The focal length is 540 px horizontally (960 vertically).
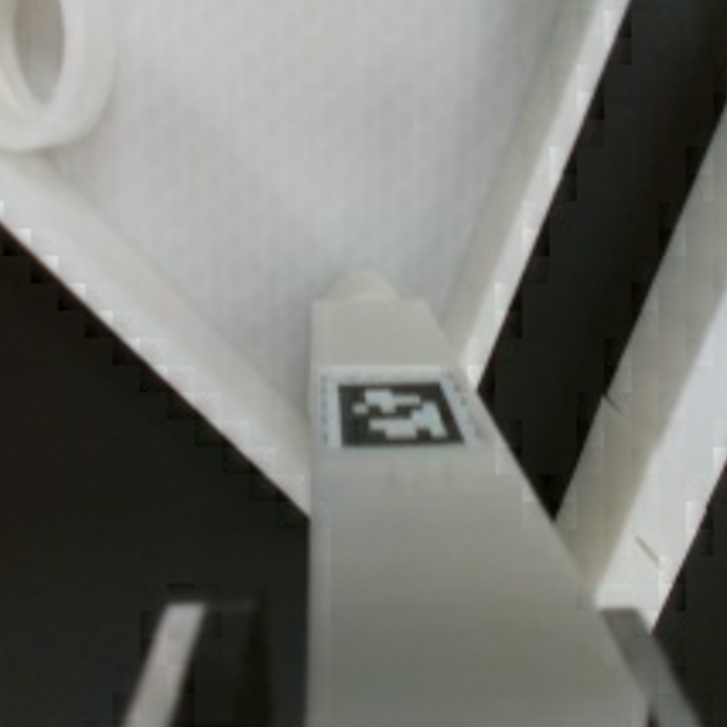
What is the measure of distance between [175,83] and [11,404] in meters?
0.077

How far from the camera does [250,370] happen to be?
0.551 ft

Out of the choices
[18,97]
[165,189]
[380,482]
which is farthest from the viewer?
[165,189]

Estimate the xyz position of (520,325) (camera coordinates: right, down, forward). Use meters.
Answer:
(0.052, -0.007, 0.180)

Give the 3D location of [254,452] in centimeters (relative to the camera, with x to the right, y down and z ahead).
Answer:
(-3.0, 1.4, 14.7)

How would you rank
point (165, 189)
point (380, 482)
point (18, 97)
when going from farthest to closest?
point (165, 189), point (18, 97), point (380, 482)

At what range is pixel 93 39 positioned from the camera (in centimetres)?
13.6

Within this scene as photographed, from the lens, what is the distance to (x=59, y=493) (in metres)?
0.173

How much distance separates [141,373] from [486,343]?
0.106m

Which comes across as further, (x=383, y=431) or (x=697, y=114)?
(x=697, y=114)

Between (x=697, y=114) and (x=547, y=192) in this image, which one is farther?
(x=697, y=114)

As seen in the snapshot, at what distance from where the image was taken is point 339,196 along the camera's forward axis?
16.6cm

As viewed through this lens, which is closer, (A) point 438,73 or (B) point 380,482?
(B) point 380,482

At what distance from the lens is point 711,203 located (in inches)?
6.80

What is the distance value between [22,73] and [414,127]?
0.108 meters

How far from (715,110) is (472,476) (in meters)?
0.147

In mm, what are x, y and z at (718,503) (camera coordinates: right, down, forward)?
(129, 29, 197)

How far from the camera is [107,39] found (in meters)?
0.145

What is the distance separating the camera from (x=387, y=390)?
10.2 centimetres

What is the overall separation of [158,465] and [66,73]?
7.5 cm

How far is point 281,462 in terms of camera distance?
0.488 ft

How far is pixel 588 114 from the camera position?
171 mm

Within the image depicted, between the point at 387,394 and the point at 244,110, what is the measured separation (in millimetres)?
84
